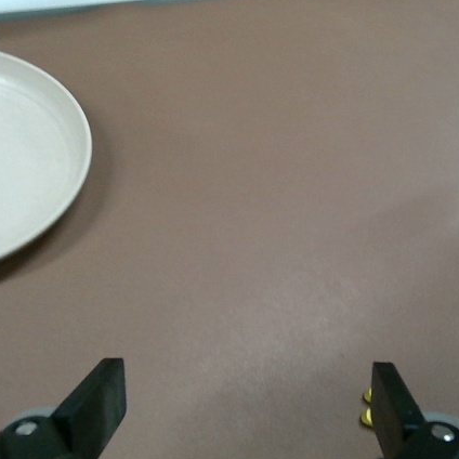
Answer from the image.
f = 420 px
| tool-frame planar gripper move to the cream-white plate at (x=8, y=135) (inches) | left by 7.3, up by 4.5 |
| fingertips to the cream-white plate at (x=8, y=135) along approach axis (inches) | 6.0 |
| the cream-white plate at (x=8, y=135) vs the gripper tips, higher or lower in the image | higher |
